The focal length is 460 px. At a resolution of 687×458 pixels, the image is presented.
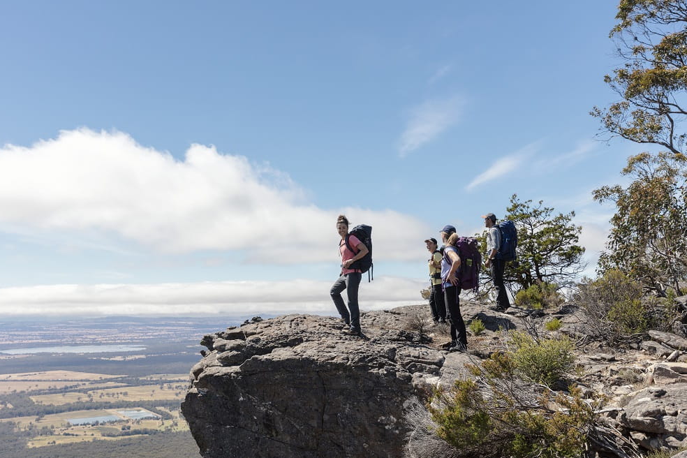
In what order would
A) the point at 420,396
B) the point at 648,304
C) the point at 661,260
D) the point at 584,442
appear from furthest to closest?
the point at 661,260 > the point at 648,304 > the point at 420,396 > the point at 584,442

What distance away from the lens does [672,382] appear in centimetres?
667

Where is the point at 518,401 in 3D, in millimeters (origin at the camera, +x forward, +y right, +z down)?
(6059, 2370, 2332)

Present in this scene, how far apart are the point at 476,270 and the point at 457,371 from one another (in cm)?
316

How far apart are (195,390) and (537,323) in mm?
8176

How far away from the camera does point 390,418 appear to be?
807cm

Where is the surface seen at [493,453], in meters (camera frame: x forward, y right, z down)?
(6.19, 2.08, 3.11)

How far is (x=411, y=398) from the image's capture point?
773 cm

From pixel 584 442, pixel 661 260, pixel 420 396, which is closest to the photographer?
pixel 584 442

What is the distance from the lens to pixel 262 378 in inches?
347

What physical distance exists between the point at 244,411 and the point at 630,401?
21.7 ft

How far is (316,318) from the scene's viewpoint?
35.4ft

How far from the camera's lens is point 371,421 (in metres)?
8.23

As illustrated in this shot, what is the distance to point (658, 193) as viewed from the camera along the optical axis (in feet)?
48.4

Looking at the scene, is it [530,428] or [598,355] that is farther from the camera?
[598,355]

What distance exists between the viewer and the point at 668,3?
18974 millimetres

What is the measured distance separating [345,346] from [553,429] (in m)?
4.20

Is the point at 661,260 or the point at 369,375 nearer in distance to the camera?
the point at 369,375

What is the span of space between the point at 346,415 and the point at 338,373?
30.8 inches

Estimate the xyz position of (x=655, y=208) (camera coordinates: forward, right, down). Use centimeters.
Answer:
(1483, 1034, -68)

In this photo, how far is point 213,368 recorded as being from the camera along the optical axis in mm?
9261

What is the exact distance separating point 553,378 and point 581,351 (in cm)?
255

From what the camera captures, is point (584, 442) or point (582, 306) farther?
point (582, 306)
